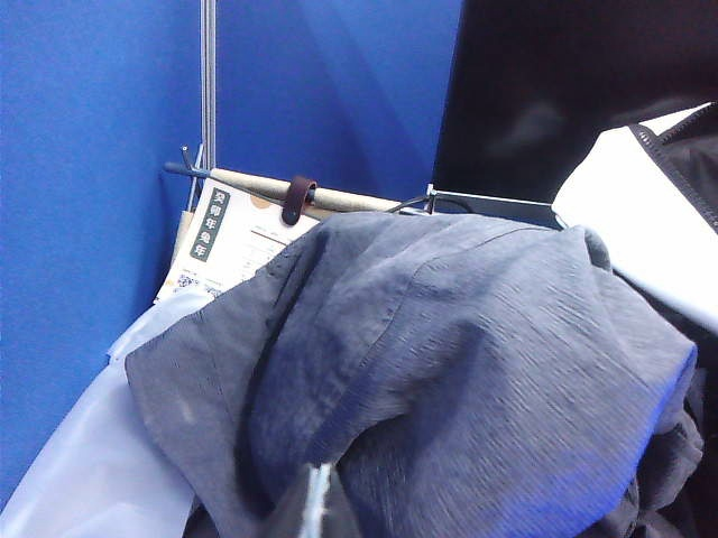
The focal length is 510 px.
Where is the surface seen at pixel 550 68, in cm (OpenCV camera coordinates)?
(14.7, -16.3, 41.4)

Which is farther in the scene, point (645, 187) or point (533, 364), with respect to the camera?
point (645, 187)

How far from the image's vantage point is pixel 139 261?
16.02 inches

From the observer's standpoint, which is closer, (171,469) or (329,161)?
(171,469)

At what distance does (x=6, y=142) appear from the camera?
9.11 inches

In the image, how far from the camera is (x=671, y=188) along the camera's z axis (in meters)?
0.288

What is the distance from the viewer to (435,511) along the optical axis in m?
0.154

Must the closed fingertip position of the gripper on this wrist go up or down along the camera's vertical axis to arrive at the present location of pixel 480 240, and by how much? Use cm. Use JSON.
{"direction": "up", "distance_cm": 5.0}

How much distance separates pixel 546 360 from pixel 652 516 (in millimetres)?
166

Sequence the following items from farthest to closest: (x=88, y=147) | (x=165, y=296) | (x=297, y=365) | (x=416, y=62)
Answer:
(x=416, y=62)
(x=165, y=296)
(x=88, y=147)
(x=297, y=365)

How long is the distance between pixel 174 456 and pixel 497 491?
183 millimetres

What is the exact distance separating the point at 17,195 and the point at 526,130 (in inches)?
14.44

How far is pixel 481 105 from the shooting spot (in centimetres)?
42.8

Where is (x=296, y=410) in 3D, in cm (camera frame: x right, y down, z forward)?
(-3.2, 6.2, 22.5)

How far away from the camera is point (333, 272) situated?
0.870ft

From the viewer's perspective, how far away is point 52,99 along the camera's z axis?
265 mm

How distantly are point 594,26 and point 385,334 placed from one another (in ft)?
1.125

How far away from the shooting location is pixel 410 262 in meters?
0.210

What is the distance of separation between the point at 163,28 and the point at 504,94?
0.282 metres

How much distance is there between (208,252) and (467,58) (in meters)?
0.263

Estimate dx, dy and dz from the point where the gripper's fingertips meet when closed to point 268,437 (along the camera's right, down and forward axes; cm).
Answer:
(-3.8, 4.1, 14.5)

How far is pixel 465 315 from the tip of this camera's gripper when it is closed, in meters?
0.091

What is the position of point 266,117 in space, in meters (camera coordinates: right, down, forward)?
(-0.113, -0.170, 0.567)

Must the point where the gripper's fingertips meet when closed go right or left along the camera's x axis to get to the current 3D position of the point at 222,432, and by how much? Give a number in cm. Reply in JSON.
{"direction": "left", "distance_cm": 6.9}

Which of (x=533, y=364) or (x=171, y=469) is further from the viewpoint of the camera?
(x=171, y=469)

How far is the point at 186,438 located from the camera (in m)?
0.271

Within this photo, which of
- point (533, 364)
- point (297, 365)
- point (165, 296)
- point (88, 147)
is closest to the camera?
point (533, 364)
